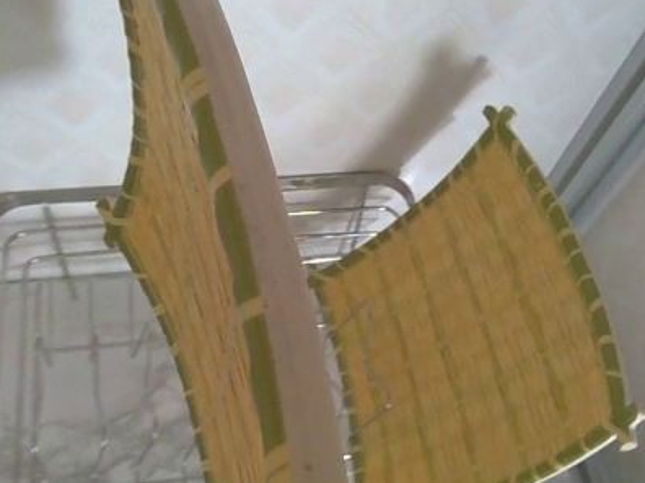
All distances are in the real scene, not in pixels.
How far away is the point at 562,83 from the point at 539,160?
0.280ft

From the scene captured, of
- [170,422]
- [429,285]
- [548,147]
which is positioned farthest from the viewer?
[548,147]

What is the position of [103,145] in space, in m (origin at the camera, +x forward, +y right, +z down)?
(0.420, -0.143, -0.062)

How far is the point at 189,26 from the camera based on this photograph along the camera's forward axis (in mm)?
79

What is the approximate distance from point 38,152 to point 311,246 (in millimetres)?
234

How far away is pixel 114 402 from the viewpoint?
48.4 cm

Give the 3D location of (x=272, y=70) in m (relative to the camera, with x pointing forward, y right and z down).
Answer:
(0.395, -0.030, -0.104)

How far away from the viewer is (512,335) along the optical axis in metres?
0.38

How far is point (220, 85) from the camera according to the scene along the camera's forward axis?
0.248 ft

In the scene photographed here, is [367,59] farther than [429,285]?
No

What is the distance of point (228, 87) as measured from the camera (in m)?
0.08

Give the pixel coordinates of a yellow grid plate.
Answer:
(194, 239)

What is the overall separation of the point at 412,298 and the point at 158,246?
248 mm

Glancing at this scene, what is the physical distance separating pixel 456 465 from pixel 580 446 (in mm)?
93

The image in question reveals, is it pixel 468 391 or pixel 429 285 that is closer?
pixel 468 391

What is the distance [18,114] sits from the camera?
1.261 ft

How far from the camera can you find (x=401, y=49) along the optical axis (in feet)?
1.32

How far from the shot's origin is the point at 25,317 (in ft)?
1.68
